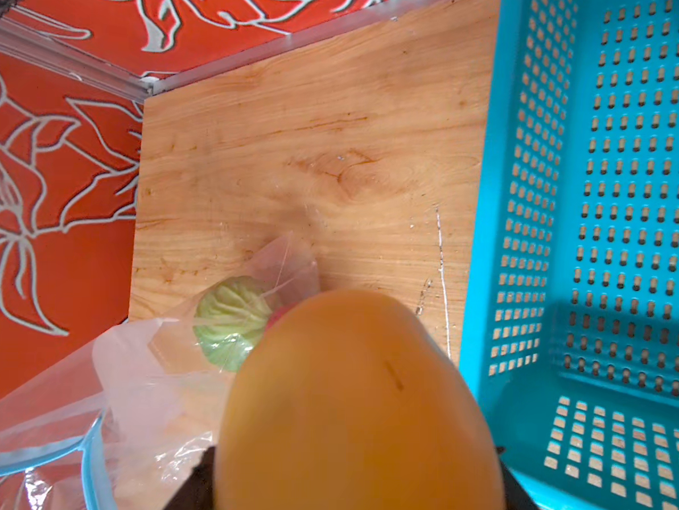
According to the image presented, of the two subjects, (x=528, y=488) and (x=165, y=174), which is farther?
(x=165, y=174)

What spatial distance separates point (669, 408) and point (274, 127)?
453 mm

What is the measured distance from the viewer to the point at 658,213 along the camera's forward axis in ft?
0.848

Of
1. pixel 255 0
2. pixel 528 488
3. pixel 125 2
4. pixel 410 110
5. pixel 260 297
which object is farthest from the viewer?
pixel 125 2

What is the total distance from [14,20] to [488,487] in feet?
2.473

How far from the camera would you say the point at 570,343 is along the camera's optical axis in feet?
0.940

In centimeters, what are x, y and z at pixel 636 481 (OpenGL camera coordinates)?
(15.9, -11.3, -20.3)

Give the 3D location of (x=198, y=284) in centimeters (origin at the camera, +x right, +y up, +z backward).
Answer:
(-20.2, -3.9, -55.9)

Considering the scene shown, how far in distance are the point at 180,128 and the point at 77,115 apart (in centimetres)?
18.8

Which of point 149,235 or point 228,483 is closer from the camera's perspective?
point 228,483

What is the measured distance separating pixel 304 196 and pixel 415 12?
0.214 metres

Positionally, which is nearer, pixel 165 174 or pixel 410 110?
pixel 410 110

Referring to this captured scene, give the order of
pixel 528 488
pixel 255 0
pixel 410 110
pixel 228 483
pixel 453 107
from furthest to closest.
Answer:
pixel 255 0 > pixel 410 110 > pixel 453 107 > pixel 528 488 > pixel 228 483

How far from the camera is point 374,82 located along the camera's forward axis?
1.313 ft

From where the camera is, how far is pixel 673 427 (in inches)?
9.37

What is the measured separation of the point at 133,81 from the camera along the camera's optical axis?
676mm

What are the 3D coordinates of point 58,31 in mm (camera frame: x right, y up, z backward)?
(-402, 301, -554)

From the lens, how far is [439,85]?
0.358m

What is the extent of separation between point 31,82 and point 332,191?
0.517 meters

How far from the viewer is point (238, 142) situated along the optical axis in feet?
1.718

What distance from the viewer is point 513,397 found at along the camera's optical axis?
0.254m

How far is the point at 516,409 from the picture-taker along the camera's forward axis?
0.250 meters

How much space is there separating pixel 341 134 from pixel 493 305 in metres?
0.264
